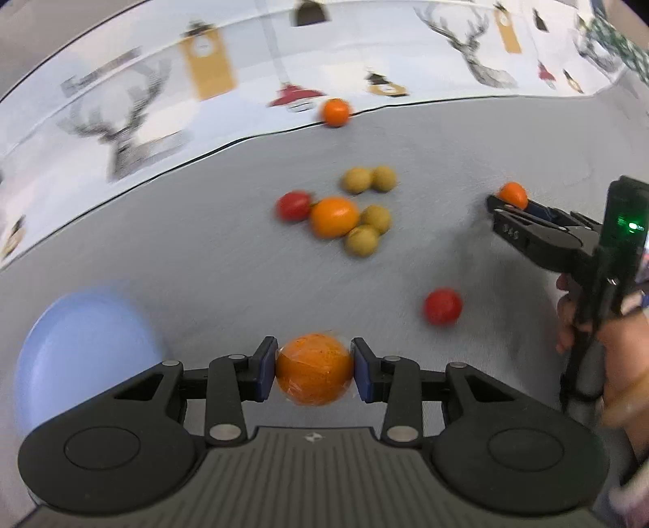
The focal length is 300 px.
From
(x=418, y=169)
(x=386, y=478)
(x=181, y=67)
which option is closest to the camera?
(x=386, y=478)

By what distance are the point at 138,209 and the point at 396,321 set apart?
0.283m

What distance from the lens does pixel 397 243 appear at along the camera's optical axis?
0.255 meters

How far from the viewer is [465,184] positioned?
28.6 centimetres

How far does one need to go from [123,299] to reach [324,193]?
8.48 inches

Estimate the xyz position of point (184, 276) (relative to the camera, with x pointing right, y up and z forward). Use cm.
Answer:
(-11.5, -0.5, 24.6)

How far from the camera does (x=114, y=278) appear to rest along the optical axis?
245mm

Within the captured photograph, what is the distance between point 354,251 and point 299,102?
24.1 cm

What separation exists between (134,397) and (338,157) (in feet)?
0.957

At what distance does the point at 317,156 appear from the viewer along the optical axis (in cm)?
30.7

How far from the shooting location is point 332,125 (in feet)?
1.070

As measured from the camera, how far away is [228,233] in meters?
0.265

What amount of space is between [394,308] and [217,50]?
41.0 cm

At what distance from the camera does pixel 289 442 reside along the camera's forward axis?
0.188ft

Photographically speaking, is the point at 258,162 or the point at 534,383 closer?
the point at 534,383

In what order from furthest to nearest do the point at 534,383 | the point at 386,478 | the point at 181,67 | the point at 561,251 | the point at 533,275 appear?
the point at 181,67
the point at 533,275
the point at 534,383
the point at 561,251
the point at 386,478

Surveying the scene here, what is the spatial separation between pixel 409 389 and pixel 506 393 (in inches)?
1.20

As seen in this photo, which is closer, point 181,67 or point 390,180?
point 390,180

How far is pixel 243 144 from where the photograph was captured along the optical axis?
0.320 metres

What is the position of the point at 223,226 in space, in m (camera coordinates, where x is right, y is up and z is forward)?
(-0.087, 0.042, 0.269)

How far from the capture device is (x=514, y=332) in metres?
0.210

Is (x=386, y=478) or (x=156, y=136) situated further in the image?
(x=156, y=136)

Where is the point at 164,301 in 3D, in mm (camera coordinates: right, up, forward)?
(-130, -26, 235)
